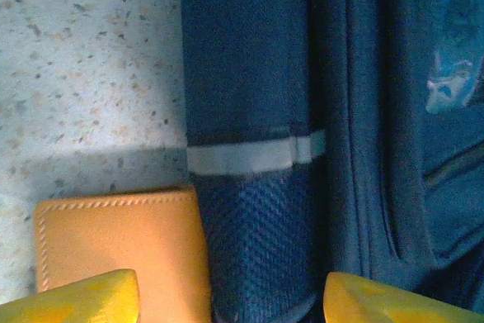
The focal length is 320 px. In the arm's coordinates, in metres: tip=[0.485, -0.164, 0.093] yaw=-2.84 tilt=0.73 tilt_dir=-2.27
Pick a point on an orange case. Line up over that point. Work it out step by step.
Orange case: pixel (120, 237)
Spot straight below the gripper: (156, 241)
Offset right in the image ≈ -0.014 m
Offset up in the image ≈ 0.004 m
Image right, in the arm's axes = (cos(yaw), sin(yaw)) = (cos(-2.84), sin(-2.84)) = (-0.955, -0.297)
Image up, in the arm's axes = (-sin(yaw), cos(yaw)) = (0.297, -0.955)
Move = offset right × image right + offset up × image up = -0.014 × (-0.955, -0.297) + 0.004 × (0.297, -0.955) = (0.015, 0.000) m
Target = tip + move = (0.485, -0.164) + (0.015, 0.000) = (0.500, -0.164) m
Distance to move = √(0.015² + 0.000²) = 0.015 m
Already lined up (within 0.02 m)? 0.015 < 0.02, so yes
